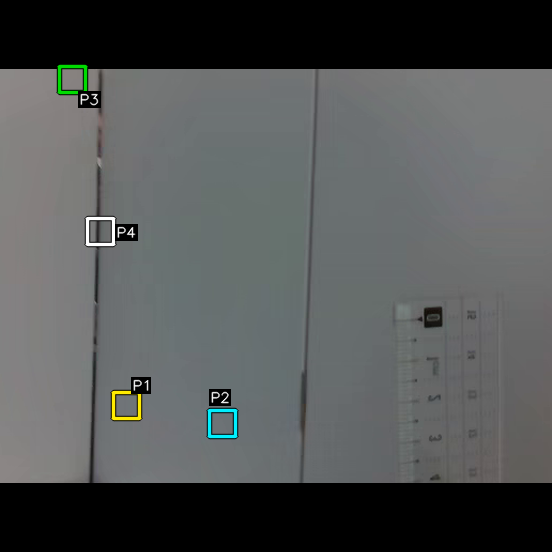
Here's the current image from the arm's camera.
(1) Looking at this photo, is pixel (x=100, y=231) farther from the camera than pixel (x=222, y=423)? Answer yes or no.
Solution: yes
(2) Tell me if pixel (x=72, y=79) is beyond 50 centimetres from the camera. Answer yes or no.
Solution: yes
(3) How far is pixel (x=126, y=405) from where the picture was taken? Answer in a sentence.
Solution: The camera is 75.6 centimetres from pixel (x=126, y=405).
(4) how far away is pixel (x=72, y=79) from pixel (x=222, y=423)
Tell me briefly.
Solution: Roughly 45.7 centimetres in a straight line.
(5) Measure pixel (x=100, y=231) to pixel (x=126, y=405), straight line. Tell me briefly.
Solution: Approximately 21.8 centimetres.
